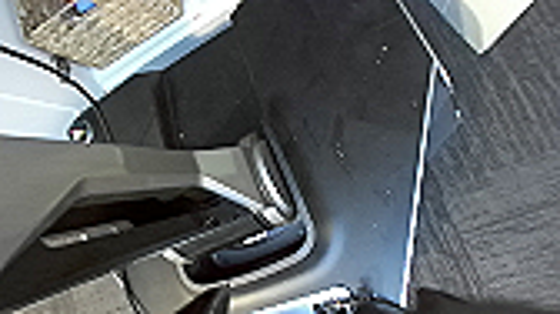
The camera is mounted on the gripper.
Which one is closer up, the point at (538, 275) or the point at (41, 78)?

The point at (538, 275).

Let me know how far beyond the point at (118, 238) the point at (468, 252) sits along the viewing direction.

41.1 centimetres.

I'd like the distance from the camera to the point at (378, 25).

40.0 centimetres.

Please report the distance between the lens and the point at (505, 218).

57.0 centimetres.

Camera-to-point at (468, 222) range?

59.1 centimetres.

